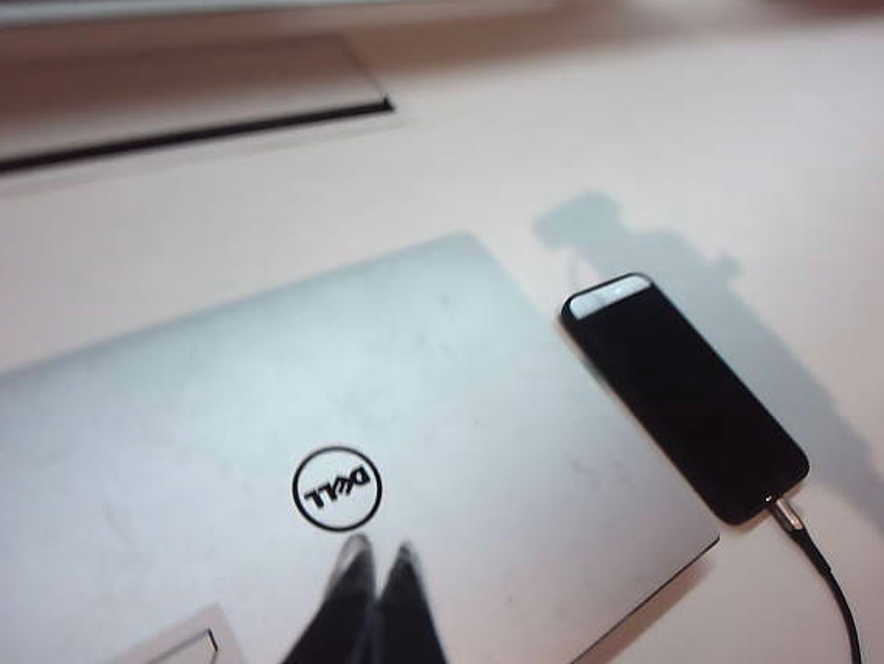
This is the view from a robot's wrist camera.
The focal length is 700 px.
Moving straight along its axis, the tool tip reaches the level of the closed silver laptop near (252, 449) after 7.0 inches.
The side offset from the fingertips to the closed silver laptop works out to 3.2 inches left.
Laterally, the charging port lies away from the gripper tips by 7.4 inches right.
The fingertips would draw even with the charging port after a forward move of 9.0 inches.
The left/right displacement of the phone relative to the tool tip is 5.7 inches right.
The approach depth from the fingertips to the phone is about 10.7 inches.
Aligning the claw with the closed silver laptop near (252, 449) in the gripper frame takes 3.2 inches left and 5.3 inches down.
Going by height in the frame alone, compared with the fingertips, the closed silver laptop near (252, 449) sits higher.
